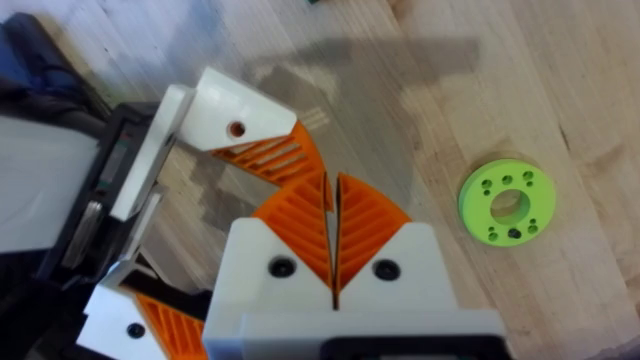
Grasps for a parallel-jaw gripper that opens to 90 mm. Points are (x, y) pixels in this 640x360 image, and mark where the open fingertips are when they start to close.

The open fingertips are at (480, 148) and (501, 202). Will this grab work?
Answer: Yes

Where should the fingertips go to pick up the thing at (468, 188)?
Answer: [[461, 236], [499, 202]]

